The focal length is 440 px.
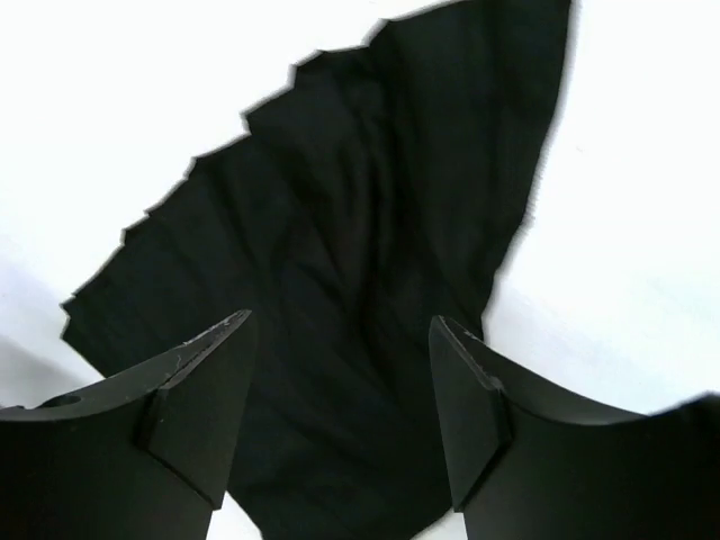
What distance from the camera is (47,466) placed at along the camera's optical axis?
0.053 metres

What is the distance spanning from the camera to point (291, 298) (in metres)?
0.382

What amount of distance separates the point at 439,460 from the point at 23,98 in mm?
558

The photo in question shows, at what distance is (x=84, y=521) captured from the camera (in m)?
0.063

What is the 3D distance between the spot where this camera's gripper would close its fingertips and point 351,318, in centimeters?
21.9

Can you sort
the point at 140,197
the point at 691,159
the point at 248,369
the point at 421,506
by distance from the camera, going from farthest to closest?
the point at 140,197 > the point at 421,506 > the point at 691,159 > the point at 248,369

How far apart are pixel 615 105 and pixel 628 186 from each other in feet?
0.199

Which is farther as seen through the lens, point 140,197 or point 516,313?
point 140,197

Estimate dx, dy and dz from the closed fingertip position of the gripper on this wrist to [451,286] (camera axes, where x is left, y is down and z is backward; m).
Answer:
(-0.079, -0.009, -0.202)

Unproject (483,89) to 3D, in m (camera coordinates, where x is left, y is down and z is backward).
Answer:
(-0.094, -0.143, -0.335)

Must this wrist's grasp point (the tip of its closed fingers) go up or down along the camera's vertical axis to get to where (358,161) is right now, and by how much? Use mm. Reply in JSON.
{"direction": "up", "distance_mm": 108}

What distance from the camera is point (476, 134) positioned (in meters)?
0.333

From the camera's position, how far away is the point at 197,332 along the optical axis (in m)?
0.407

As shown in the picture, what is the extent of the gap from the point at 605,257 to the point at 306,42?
0.303 meters

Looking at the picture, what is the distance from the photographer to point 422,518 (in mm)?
369

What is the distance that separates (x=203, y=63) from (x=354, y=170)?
0.192 meters

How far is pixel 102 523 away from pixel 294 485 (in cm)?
35.9

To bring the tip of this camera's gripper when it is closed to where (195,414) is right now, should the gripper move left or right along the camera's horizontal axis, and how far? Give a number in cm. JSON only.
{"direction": "left", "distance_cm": 3.0}

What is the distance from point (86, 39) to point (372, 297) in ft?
1.292

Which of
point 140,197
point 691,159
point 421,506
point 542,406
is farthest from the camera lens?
point 140,197

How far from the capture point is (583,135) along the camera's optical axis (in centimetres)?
32.8

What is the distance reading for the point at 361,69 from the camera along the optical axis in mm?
353

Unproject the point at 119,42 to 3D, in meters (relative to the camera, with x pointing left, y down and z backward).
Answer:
(0.238, -0.232, -0.431)

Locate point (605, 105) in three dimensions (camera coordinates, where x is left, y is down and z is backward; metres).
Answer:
(-0.182, -0.127, -0.323)

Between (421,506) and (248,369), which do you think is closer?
(248,369)

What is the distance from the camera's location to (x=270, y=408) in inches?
15.52

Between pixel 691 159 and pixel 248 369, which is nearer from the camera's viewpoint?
pixel 248 369
